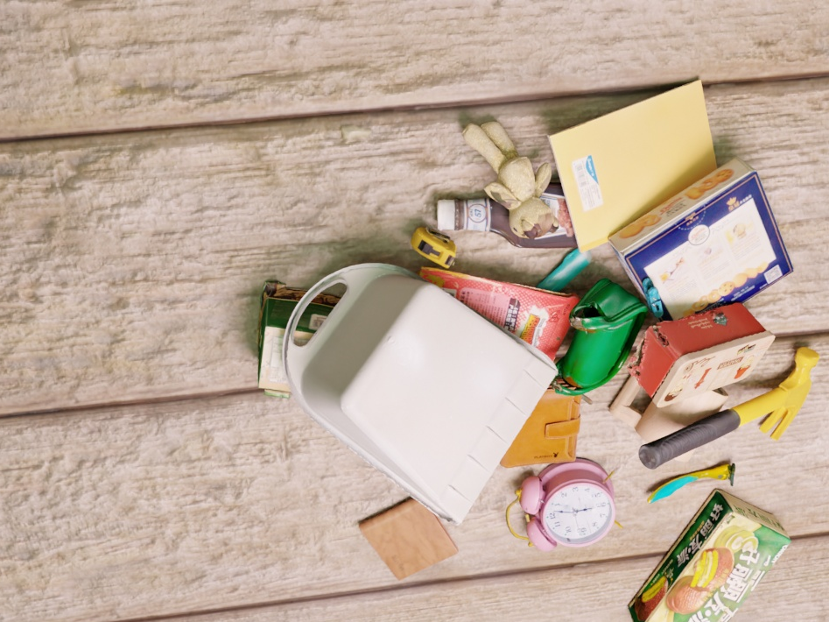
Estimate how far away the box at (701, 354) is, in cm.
98.8
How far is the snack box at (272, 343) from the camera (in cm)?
96.3
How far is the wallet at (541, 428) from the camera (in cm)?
106.8
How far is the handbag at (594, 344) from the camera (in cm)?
98.1
